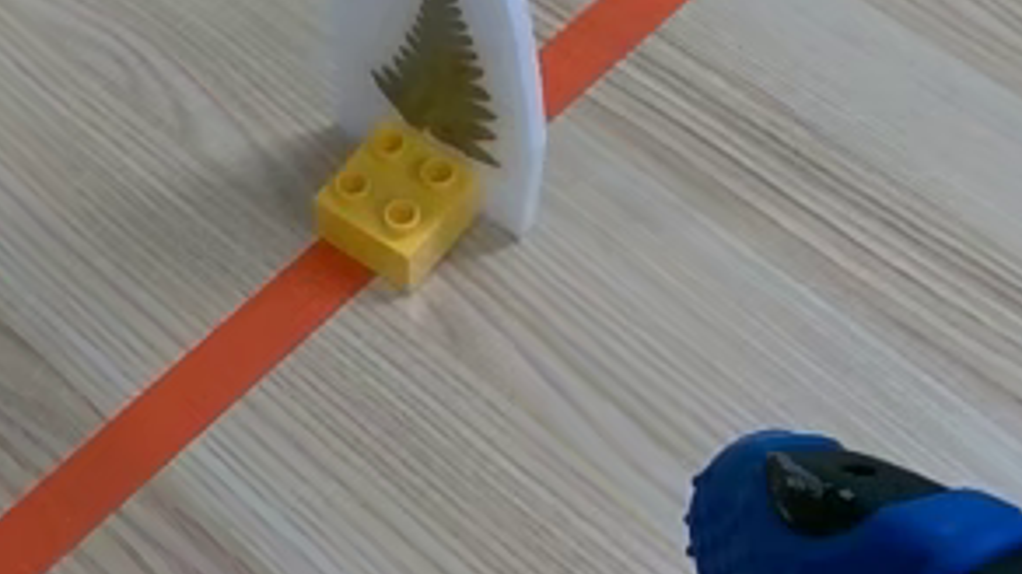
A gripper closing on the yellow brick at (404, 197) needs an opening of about 1.4 in.
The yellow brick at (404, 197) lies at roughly 14.2 in from the camera.
